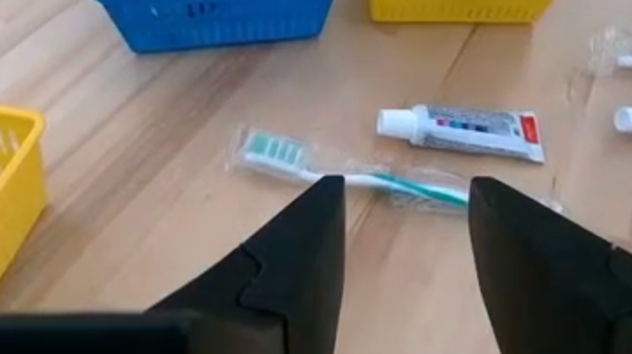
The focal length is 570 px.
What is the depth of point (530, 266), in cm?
7.6
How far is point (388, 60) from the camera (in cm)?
38.9
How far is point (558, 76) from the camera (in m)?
0.394
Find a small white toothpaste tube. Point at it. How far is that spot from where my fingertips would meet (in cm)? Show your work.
Where the fingertips would meet: at (411, 207), depth ~ 11.0 cm
Small white toothpaste tube: at (437, 127), depth ~ 32.8 cm
Ahead = object depth - fingertip depth = 32.8 - 11.0 = 21.8 cm
Right of the fingertips ~ 3.5 cm
Down from the fingertips ~ -0.7 cm
Distance = sqrt(ahead**2 + right**2 + down**2) = sqrt(21.8**2 + 3.5**2 + (-0.7)**2) = 22.1 cm
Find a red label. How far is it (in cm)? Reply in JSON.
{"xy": [527, 120], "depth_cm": 35.4}
